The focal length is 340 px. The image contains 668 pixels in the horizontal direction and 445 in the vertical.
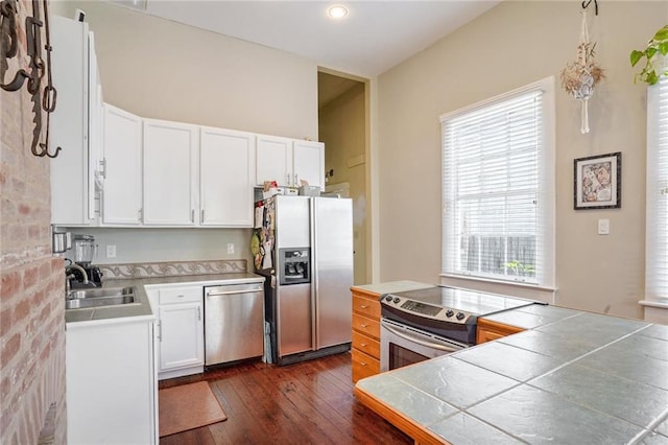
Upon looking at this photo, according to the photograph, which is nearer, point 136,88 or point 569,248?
point 569,248

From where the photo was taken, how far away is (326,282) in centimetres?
361

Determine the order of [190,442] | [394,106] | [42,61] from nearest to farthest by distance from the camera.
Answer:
1. [42,61]
2. [190,442]
3. [394,106]

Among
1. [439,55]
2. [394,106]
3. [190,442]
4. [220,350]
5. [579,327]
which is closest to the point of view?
[579,327]

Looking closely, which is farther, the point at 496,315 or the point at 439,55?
the point at 439,55

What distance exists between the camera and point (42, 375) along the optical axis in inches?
45.3

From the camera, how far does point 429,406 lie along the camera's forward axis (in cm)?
82

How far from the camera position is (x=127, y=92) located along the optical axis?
337 centimetres

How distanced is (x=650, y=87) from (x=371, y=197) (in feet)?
9.91

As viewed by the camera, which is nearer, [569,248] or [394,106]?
[569,248]

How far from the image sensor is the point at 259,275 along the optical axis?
3641 millimetres

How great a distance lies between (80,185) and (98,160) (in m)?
0.50

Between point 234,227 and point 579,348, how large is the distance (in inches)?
122

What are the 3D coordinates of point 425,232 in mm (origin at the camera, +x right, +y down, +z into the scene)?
(1057, 115, 3969)

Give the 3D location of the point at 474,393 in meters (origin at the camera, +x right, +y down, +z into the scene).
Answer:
(0.36, 0.44, 0.88)

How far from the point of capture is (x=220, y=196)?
11.5 ft

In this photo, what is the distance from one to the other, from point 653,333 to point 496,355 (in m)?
0.82

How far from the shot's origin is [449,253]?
364 cm

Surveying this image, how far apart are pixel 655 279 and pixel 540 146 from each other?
1236mm

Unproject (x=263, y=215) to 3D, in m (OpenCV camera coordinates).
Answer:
(-0.73, -0.07, 3.54)

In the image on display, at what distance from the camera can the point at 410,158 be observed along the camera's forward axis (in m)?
4.21

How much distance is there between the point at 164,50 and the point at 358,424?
3.88 m

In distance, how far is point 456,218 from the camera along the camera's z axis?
3607 mm
